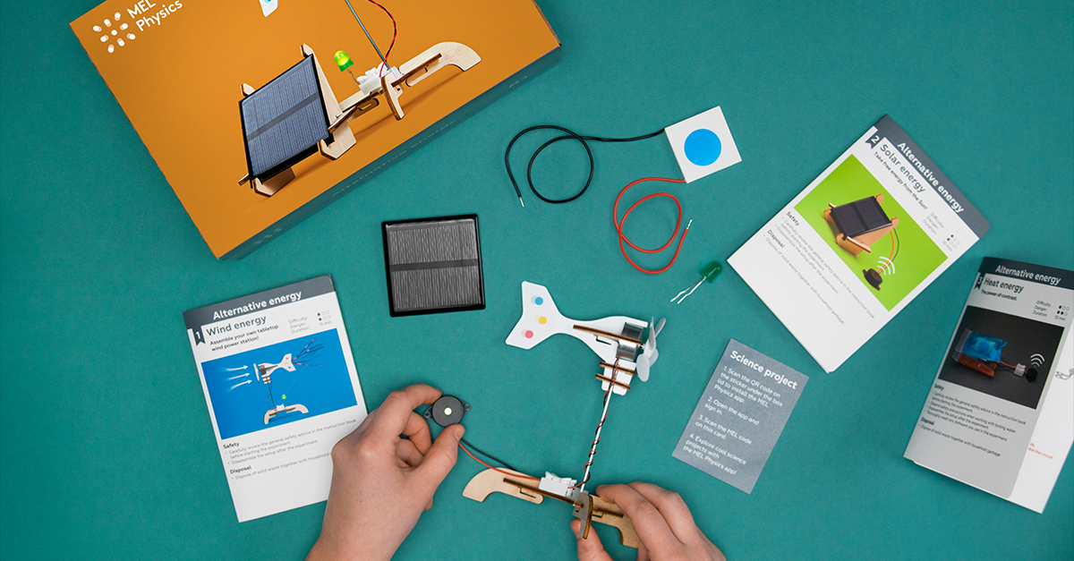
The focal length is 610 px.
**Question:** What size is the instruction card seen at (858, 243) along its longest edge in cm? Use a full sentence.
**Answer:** Tip to tip, the instruction card seen at (858, 243) measures about 14.1 centimeters.

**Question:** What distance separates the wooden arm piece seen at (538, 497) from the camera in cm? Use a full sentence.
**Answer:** In this image, the depth of the wooden arm piece seen at (538, 497) is roughly 40.2 centimeters.

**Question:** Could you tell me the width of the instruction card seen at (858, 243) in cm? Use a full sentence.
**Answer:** A gripper closing on the instruction card seen at (858, 243) needs an opening of about 9.8 centimeters.

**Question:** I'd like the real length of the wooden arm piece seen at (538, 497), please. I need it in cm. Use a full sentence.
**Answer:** Taking its longest dimension, the wooden arm piece seen at (538, 497) measures about 11.4 centimeters.

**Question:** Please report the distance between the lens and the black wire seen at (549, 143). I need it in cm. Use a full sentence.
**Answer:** The black wire seen at (549, 143) appears at a camera distance of 40.6 centimeters.

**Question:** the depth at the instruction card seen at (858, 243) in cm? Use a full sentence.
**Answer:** The estimated depth of the instruction card seen at (858, 243) from the camera is 39.1 centimeters.

